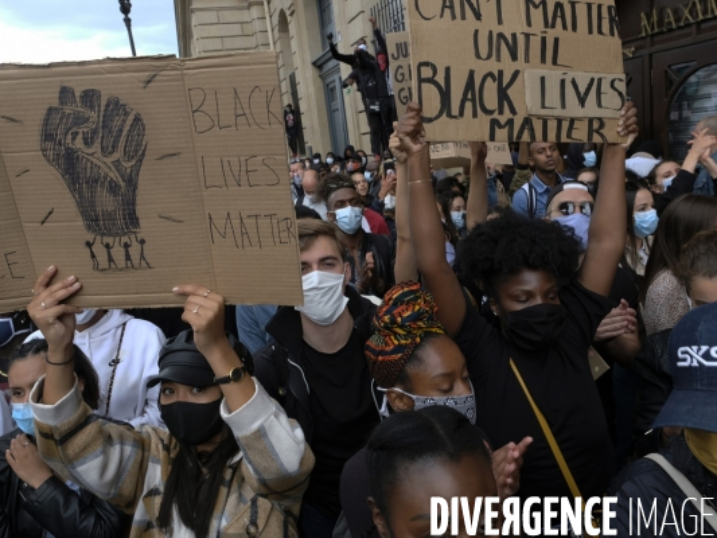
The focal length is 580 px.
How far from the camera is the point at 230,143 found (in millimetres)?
1568

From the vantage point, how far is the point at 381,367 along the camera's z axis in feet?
6.03

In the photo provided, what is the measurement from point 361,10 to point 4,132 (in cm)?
1209

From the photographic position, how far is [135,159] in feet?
5.34

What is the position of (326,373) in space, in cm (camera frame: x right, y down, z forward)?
(-12, 38, 214)

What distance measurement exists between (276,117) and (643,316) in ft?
6.87

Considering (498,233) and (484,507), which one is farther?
(498,233)

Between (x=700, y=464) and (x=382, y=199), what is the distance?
496cm

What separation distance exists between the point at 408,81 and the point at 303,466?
1.95 metres

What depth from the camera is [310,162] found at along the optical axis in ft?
47.4

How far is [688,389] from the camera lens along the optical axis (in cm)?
138

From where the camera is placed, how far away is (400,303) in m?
1.85

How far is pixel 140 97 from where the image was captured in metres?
1.59

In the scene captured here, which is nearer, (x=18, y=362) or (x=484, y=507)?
(x=484, y=507)

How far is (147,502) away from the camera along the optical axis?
175cm

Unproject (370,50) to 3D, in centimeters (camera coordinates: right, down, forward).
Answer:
(26, -468, 1250)

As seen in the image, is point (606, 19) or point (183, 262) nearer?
point (183, 262)

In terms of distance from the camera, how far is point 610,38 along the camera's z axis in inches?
83.0

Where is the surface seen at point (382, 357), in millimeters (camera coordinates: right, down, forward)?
(77, 277, 1834)

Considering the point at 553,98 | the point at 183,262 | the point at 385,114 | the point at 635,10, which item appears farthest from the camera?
the point at 385,114

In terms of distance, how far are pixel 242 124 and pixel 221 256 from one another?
0.37 meters

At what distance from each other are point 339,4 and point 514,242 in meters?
13.5

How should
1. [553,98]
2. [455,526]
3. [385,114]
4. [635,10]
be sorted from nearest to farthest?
1. [455,526]
2. [553,98]
3. [635,10]
4. [385,114]
